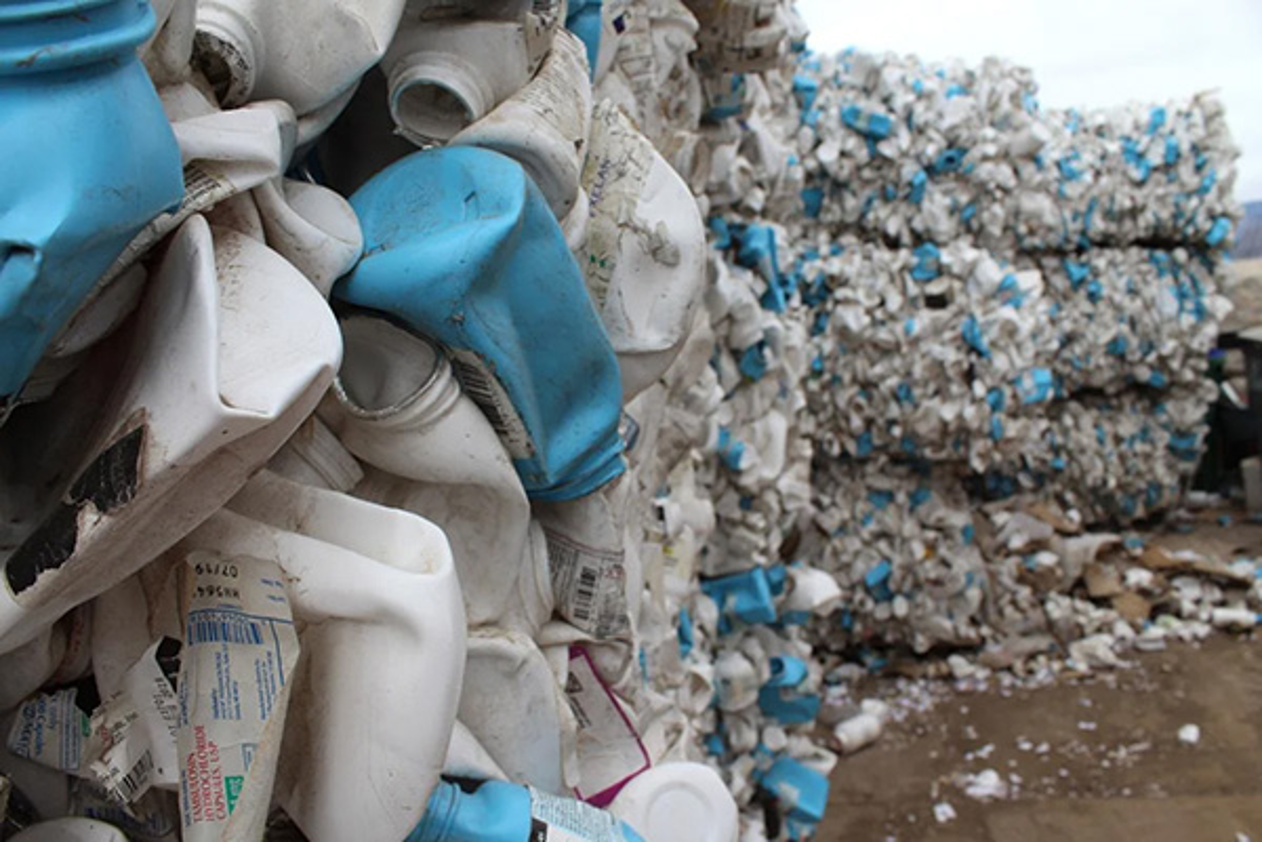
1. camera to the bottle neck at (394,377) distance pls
~53.6 centimeters.
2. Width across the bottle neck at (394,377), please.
~4.4 centimeters.
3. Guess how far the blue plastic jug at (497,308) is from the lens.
~53.7 centimeters.
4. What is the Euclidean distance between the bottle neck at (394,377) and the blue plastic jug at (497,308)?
~4.0 centimeters.
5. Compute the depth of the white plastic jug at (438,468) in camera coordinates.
~54.3 centimeters.
